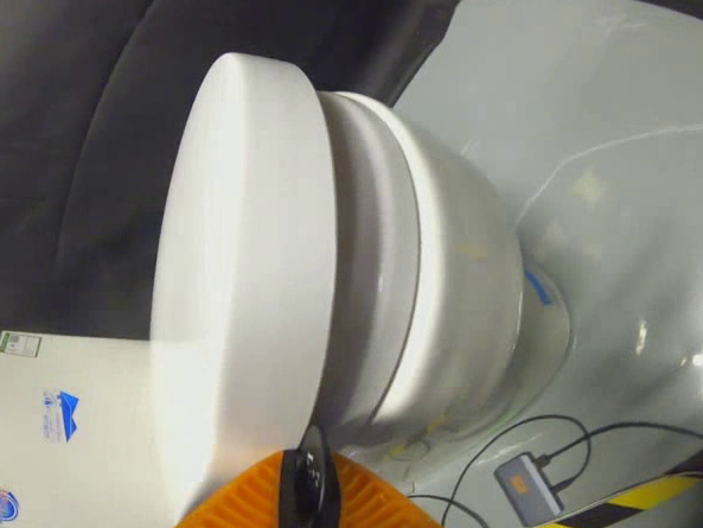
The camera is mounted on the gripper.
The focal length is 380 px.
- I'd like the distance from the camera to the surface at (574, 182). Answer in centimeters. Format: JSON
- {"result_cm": 44.6}
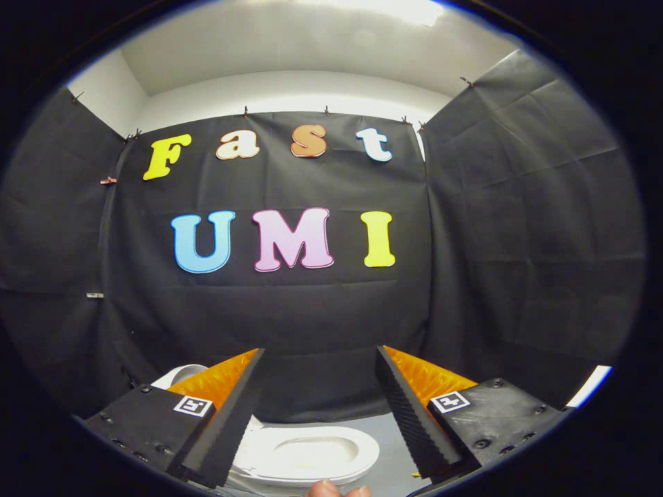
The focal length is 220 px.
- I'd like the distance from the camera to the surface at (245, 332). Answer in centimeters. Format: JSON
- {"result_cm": 91.2}
